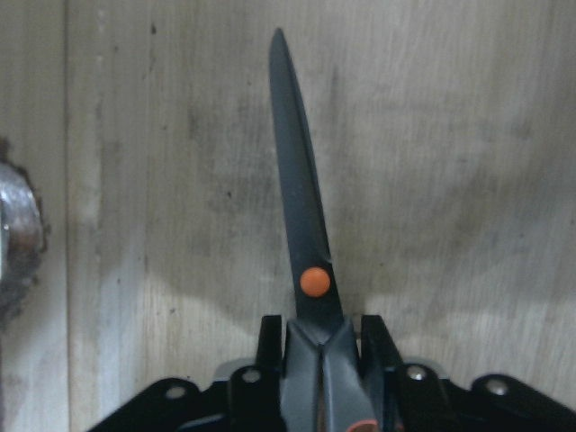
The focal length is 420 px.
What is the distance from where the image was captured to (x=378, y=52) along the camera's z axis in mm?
142

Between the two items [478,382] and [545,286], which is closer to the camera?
[478,382]

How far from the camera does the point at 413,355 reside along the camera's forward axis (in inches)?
6.38

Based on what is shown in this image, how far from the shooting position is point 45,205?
0.339 ft

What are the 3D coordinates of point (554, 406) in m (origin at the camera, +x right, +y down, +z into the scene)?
(0.062, 0.045, 0.097)

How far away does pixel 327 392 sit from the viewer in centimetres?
13.7

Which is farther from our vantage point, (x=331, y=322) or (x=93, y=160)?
(x=331, y=322)

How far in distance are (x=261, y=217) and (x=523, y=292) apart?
10.3cm

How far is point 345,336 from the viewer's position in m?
0.141

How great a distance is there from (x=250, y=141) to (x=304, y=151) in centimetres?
2.3

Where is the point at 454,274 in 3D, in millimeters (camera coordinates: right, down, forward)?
(61, 23, 157)

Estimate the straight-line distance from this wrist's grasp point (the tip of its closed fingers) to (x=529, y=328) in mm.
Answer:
81

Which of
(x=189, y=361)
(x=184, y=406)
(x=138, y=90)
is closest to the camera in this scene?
(x=184, y=406)

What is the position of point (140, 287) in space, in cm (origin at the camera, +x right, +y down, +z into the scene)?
(-5.4, 2.6, 14.9)

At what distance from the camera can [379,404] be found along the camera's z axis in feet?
0.414

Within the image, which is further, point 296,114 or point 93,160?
point 296,114

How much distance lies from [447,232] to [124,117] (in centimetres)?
11.7

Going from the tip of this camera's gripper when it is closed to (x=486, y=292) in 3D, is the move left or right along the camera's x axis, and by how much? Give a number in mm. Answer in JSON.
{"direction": "right", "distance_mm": 62}

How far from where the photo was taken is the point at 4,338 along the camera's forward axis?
95mm

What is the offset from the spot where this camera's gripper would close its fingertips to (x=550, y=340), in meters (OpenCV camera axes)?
(0.089, -0.009, 0.001)

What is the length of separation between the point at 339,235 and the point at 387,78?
0.057 metres

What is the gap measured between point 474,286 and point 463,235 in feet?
0.068

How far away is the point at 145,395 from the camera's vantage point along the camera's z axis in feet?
0.337

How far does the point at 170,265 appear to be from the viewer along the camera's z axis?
15.2 centimetres

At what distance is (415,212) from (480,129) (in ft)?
0.121

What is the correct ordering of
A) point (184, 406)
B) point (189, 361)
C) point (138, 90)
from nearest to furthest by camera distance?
point (184, 406)
point (138, 90)
point (189, 361)
